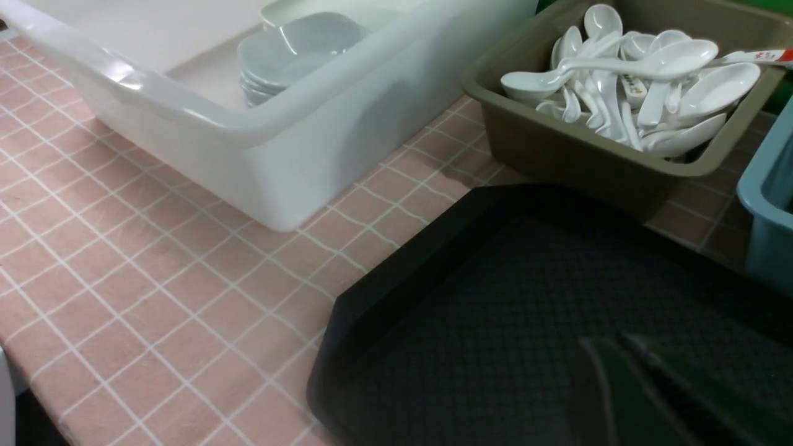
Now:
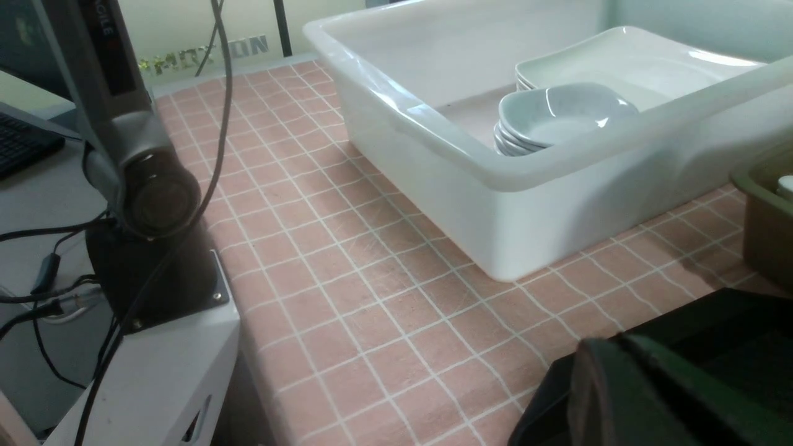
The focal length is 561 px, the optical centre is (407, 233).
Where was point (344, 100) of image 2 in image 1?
[68, 74]
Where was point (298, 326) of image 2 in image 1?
[72, 339]
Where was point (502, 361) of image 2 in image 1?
[295, 311]
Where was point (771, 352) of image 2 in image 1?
[524, 233]
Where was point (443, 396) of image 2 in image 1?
[241, 364]
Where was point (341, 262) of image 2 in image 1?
[108, 256]
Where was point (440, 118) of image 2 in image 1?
[166, 80]
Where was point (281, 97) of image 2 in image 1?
[2, 82]
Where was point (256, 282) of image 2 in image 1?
[12, 304]
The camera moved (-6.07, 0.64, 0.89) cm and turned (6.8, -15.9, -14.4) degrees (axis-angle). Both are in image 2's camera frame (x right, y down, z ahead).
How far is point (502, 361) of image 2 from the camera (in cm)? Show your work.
Same point in image 1: (295, 311)
Lens distortion: small
Without the rotation = (295, 311) rotated by (-6.8, 15.9, 14.4) degrees = (426, 367)
Disparity in x = 426 − 502 = -76 px
Pixels from centre = 426 − 407 = 19 px
Depth = (focal length × move right − pixels from centre × move ahead) ÷ disparity = (561 × (-6.07) − 19 × 0.89) ÷ (-76) = (-3405.27 − 16.91) ÷ (-76) = -3422.18 ÷ (-76) = 45.0 cm
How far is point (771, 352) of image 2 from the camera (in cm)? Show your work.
Same point in image 1: (524, 233)
Lens distortion: small
Without the rotation = (524, 233) rotated by (-6.8, 15.9, 14.4) degrees = (689, 357)
Disparity in x = 689 − 771 = -82 px
Pixels from centre = 689 − 407 = 282 px
Depth = (focal length × move right − pixels from centre × move ahead) ÷ disparity = (561 × (-6.07) − 282 × 0.89) ÷ (-82) = (-3405.27 − 250.98) ÷ (-82) = -3656.25 ÷ (-82) = 44.6 cm
